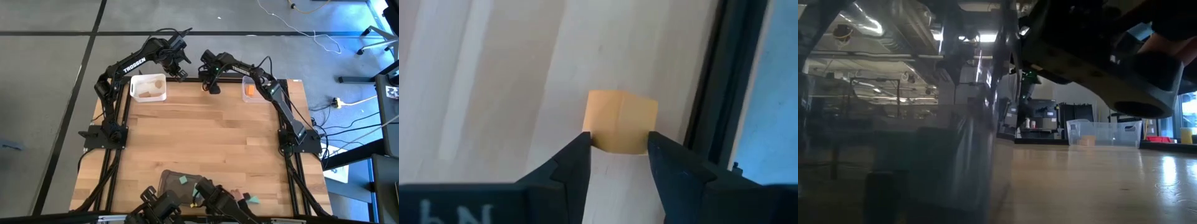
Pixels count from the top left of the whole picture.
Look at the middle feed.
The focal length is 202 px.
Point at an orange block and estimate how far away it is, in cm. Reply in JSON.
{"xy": [621, 121], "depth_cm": 10.1}
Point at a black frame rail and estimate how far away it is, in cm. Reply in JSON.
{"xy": [717, 81], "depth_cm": 12.3}
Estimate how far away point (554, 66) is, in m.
0.130
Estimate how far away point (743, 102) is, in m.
0.119
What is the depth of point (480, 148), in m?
0.130
